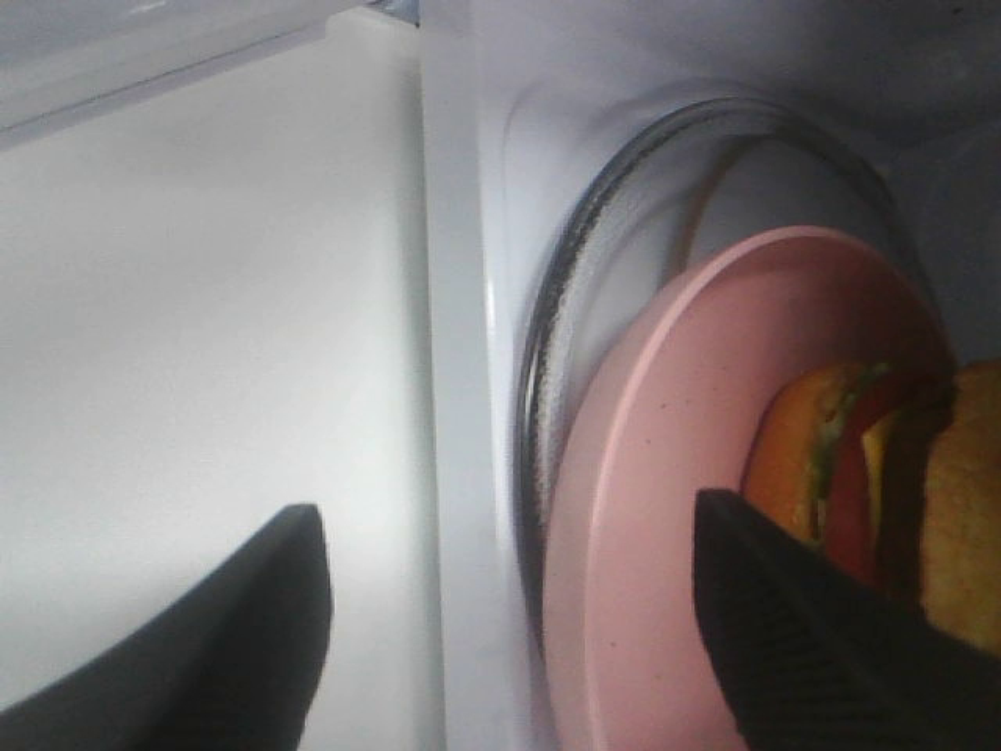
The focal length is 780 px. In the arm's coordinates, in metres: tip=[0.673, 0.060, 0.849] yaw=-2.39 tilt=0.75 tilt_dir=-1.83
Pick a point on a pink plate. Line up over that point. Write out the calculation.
Pink plate: pixel (798, 298)
Where the gripper would land: (236, 469)
Gap right in the picture ≈ 0.168 m
Gap up in the picture ≈ 0.050 m
Picture right, in the arm's axes = (cos(yaw), sin(yaw)) = (cos(-2.39), sin(-2.39)) = (-0.731, -0.683)
Picture up, in the arm's axes = (-sin(yaw), cos(yaw)) = (0.683, -0.731)
Move = gap right * picture right + gap up * picture up = 0.168 * (-0.731, -0.683) + 0.050 * (0.683, -0.731) = (-0.089, -0.151) m
Target = tip + move = (0.673, 0.060) + (-0.089, -0.151) = (0.584, -0.091) m
Distance to move = sqrt((-0.089)^2 + (-0.151)^2) = 0.175 m
Lined up before the move (within 0.02 m)? 0.175 >= 0.02, so no
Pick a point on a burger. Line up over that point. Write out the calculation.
Burger: pixel (873, 462)
Where the gripper would land: (236, 469)
Gap right in the picture ≈ 0.139 m
Gap up in the picture ≈ 0.001 m
Picture right, in the arm's axes = (cos(yaw), sin(yaw)) = (cos(-2.39), sin(-2.39)) = (-0.731, -0.683)
Picture up, in the arm's axes = (-sin(yaw), cos(yaw)) = (0.683, -0.731)
Move = gap right * picture right + gap up * picture up = 0.139 * (-0.731, -0.683) + 0.001 * (0.683, -0.731) = (-0.101, -0.096) m
Target = tip + move = (0.673, 0.060) + (-0.101, -0.096) = (0.572, -0.036) m
Distance to move = sqrt((-0.101)^2 + (-0.096)^2) = 0.139 m
Lined up before the move (within 0.02 m)? 0.139 >= 0.02, so no
